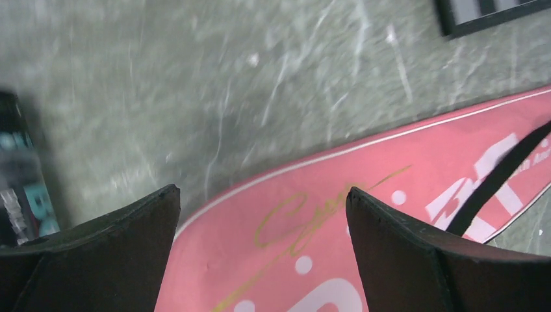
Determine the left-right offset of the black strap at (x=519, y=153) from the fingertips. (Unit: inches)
right 12.5
